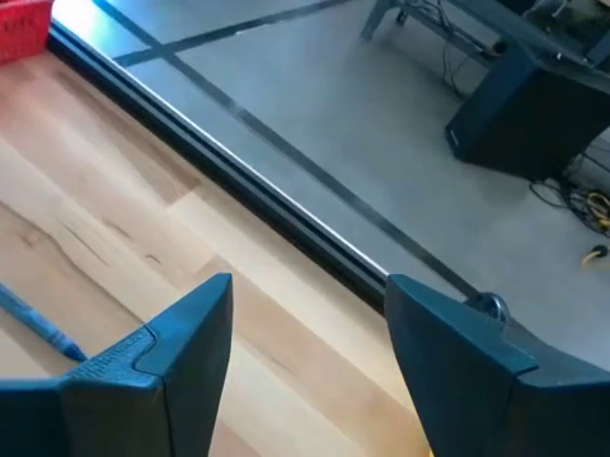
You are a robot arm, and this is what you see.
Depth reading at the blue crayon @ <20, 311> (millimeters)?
228mm.
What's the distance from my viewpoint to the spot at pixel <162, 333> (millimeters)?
70mm.
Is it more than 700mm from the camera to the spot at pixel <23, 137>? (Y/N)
N.
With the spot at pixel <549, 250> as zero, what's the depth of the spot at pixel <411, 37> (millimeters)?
985mm.
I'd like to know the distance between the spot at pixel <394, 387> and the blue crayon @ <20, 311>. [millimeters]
245mm.
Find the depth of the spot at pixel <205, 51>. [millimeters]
1976mm.
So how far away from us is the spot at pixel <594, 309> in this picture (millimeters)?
1855mm.
